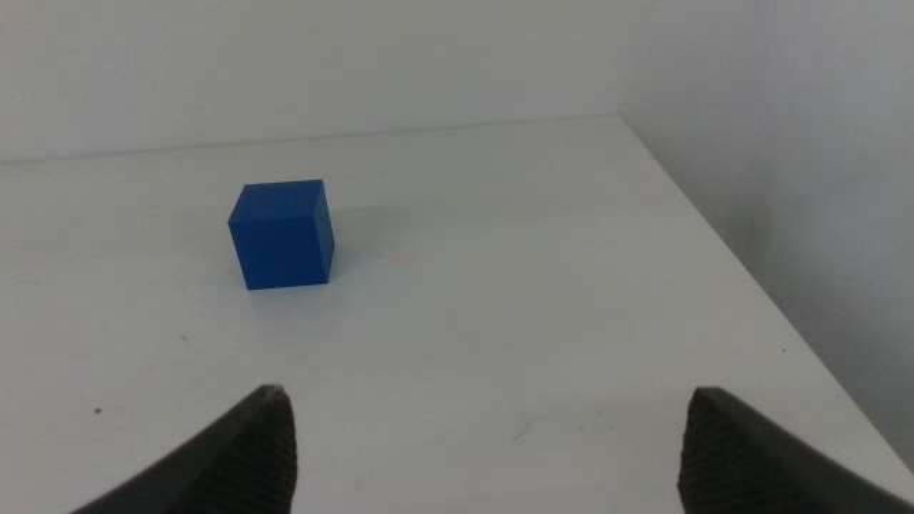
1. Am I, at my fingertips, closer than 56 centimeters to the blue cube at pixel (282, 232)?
Yes
